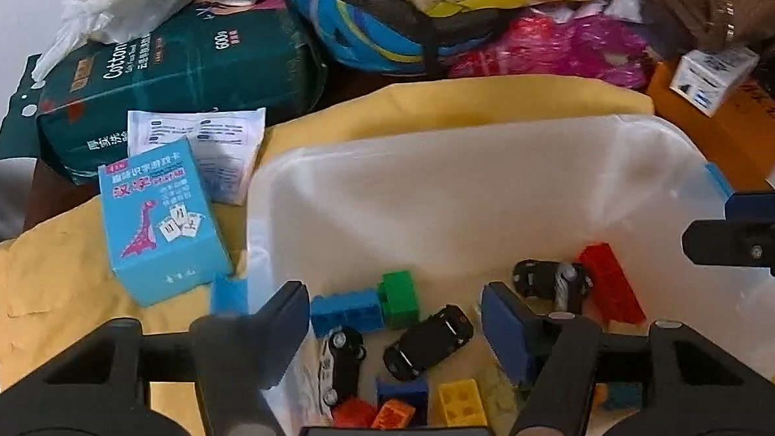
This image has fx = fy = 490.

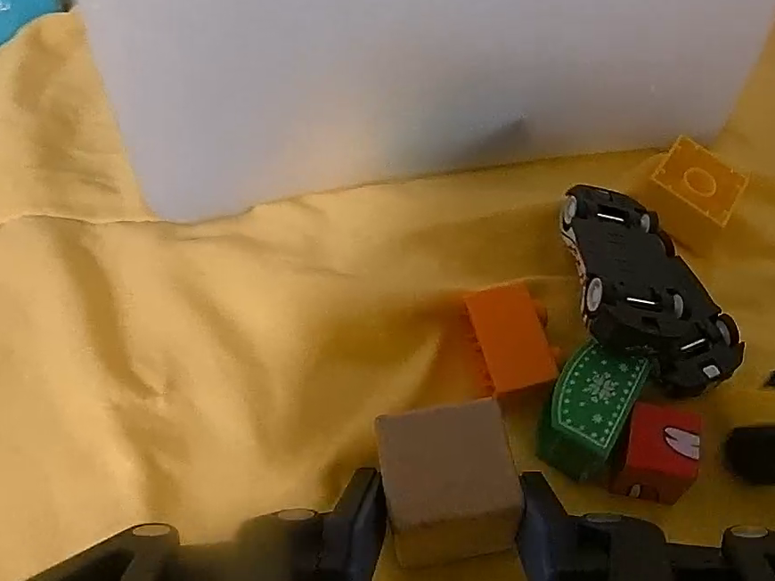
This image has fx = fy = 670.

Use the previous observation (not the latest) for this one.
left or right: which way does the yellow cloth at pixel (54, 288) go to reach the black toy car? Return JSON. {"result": "right"}
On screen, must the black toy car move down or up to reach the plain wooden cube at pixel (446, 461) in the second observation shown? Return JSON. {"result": "down"}
